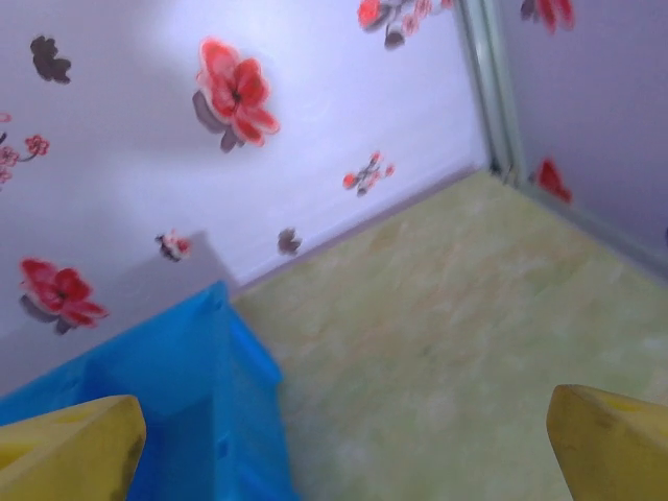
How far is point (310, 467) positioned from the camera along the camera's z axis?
1.064ft

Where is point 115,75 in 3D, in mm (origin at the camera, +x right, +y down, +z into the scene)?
(-225, -178, 408)

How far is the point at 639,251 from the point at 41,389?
0.576 m

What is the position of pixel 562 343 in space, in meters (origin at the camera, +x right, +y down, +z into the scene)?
(0.177, 0.073, 0.316)

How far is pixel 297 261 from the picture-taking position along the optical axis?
55.8 cm

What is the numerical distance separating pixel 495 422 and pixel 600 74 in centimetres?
31.2

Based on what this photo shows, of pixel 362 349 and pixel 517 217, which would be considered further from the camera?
pixel 517 217

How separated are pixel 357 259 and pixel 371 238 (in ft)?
0.125

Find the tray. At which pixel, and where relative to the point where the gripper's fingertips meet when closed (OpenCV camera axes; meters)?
[198,407], offset (-0.143, 0.124, 0.321)

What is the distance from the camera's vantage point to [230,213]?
0.512 meters

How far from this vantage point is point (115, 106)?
1.384ft

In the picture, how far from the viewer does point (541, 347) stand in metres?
0.321

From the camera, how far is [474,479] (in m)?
0.271

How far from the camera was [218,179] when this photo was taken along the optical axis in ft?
1.597

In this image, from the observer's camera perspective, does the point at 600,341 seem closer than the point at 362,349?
Yes

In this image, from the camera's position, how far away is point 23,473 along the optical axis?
61 millimetres

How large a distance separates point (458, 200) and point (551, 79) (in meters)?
0.162

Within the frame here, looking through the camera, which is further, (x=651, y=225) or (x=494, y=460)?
(x=651, y=225)
